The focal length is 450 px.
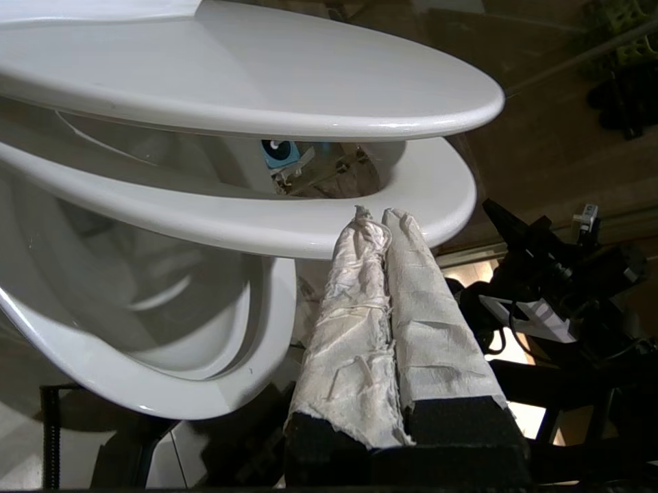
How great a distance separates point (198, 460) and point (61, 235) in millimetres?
398

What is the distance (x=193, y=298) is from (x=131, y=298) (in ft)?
0.290

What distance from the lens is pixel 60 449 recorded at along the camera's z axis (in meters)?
0.765

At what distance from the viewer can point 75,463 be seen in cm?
77.2

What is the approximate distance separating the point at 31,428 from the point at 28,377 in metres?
0.085

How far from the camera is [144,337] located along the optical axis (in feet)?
2.040

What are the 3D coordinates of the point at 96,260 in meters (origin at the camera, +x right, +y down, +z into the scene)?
(-0.339, 0.021, 0.652)

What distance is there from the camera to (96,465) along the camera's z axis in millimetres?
790

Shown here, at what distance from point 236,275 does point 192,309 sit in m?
0.081

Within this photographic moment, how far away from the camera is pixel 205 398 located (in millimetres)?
495

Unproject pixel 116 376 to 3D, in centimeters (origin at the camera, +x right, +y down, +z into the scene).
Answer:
(-21.0, 12.9, 43.7)

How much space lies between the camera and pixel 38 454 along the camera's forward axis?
74.9 centimetres

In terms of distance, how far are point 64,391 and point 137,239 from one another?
13.53 inches

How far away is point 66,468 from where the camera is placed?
76.3 centimetres

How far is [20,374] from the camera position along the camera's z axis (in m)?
0.765

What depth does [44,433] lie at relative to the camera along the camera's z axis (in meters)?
0.759

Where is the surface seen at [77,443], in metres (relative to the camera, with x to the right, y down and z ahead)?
(-0.447, 0.350, 0.782)
